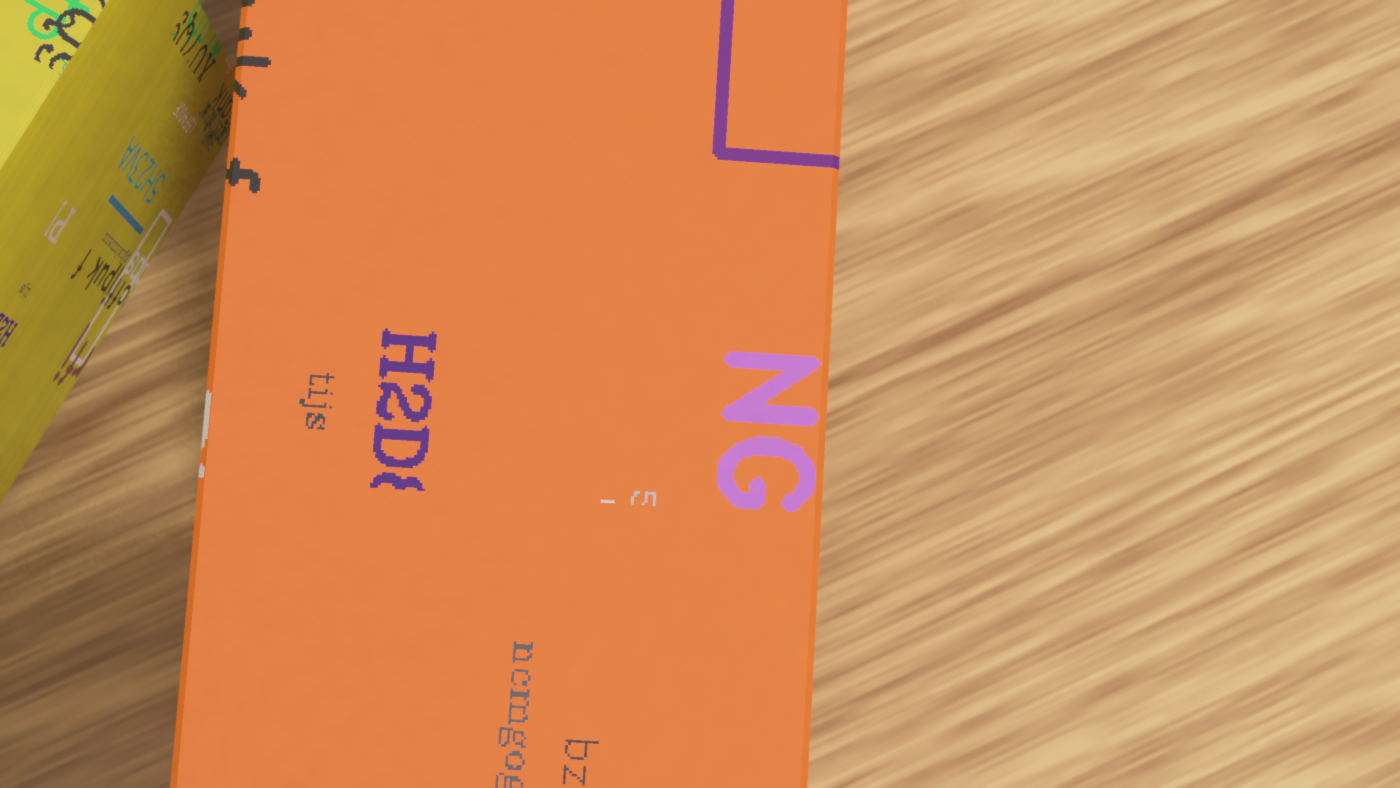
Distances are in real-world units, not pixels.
distance from point (822, 642) to point (1064, 506) is roughly 4.0 centimetres
distance from point (484, 607) to point (94, 306) is roughly 9.6 centimetres
distance from point (1155, 775) to point (882, 536) is roughly 5.1 centimetres
From the viewpoint of this photo, point (822, 642) is 31.8 centimetres away.
